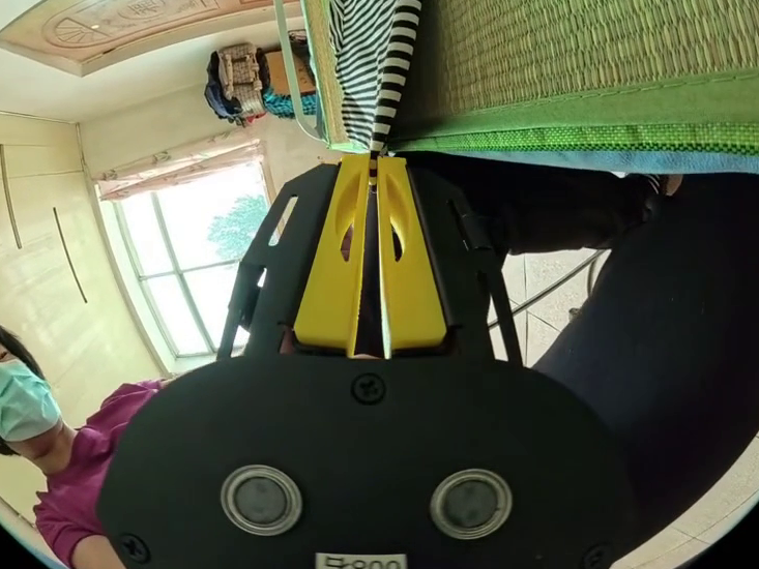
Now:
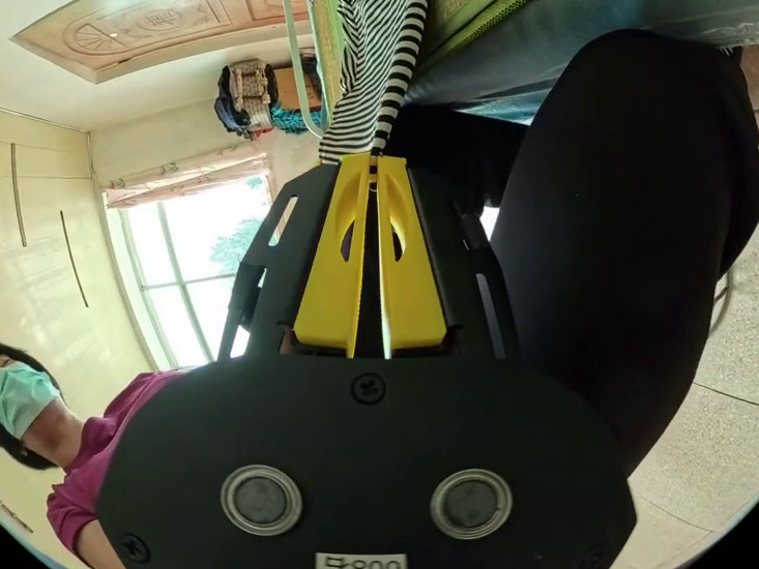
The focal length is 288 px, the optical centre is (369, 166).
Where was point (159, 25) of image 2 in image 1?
[142, 13]
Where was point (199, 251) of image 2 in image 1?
[195, 239]
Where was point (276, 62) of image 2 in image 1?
[267, 45]
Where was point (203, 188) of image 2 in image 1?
[197, 177]
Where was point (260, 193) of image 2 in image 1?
[255, 180]
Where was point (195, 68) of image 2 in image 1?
[182, 55]
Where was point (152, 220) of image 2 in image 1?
[147, 210]
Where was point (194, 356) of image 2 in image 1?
[195, 344]
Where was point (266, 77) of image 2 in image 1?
[257, 61]
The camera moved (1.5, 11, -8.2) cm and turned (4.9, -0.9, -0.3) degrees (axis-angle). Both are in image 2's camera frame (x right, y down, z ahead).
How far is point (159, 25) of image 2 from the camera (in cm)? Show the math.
Same point in image 1: (142, 13)
Lens distortion: too large to triangulate
Depth by eye ~ 163.9 cm
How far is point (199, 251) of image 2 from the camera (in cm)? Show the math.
Same point in image 1: (195, 239)
Lens distortion: too large to triangulate
Depth by eye ~ 341.6 cm
